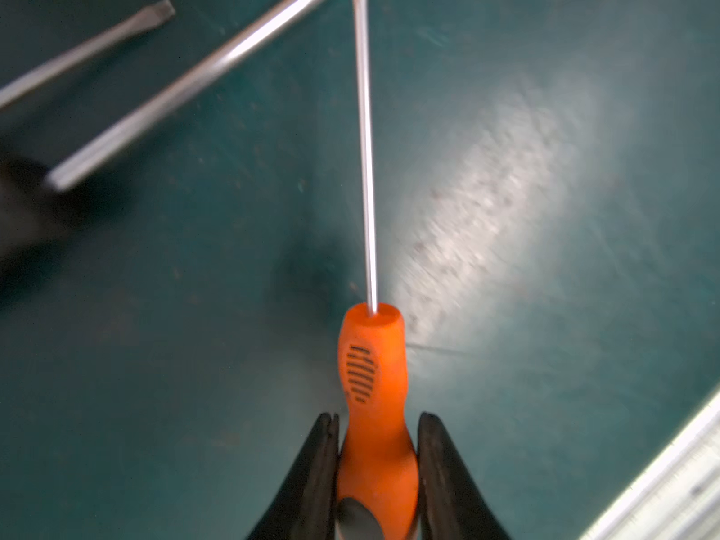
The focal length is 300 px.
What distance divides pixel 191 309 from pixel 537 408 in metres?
0.152

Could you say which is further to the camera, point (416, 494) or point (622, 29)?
point (622, 29)

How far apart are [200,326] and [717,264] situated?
21.2cm

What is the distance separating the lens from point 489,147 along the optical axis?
0.099m

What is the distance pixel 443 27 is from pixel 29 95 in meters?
0.118

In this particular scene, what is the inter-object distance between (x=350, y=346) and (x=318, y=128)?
0.063 meters

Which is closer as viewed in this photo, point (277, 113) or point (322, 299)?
point (277, 113)

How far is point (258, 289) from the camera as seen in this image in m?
0.110

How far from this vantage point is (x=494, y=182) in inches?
4.04

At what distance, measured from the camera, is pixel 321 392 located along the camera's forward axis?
127 millimetres

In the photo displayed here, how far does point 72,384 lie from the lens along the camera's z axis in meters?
0.118

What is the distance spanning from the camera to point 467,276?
0.372 feet

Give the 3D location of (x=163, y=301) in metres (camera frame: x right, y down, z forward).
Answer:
(-0.067, 0.010, 0.110)

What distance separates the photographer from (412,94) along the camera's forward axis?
9.3 centimetres

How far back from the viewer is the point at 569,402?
0.137 meters

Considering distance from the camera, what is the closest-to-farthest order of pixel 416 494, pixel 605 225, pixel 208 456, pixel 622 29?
pixel 416 494
pixel 622 29
pixel 605 225
pixel 208 456

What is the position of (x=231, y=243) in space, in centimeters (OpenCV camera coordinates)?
(-4.3, -0.8, 10.5)
